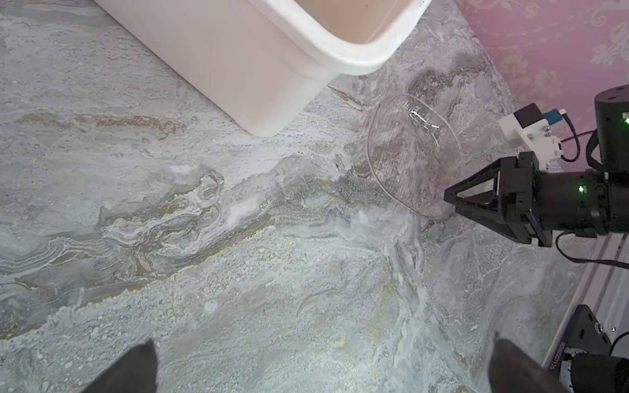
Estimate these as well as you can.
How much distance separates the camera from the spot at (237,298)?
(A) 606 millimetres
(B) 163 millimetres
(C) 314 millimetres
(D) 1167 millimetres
C

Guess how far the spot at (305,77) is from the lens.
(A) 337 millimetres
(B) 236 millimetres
B

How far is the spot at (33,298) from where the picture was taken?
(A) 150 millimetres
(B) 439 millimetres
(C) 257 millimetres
C

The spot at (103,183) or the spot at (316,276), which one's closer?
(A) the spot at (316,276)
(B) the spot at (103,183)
B

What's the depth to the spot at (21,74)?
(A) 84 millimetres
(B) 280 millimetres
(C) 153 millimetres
B

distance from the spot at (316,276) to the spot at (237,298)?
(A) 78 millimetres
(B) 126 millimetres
A

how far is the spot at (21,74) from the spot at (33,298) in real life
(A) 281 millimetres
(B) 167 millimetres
B

